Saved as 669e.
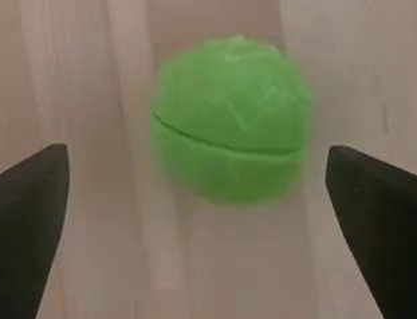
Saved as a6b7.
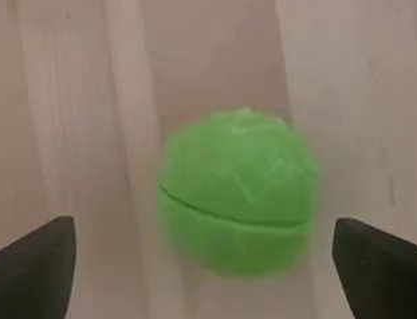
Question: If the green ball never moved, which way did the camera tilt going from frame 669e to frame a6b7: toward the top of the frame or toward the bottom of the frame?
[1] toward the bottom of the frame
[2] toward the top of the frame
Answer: 2

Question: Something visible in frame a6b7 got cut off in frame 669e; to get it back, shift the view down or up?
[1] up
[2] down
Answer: 1

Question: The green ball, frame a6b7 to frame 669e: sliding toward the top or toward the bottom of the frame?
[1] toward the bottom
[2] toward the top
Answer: 2

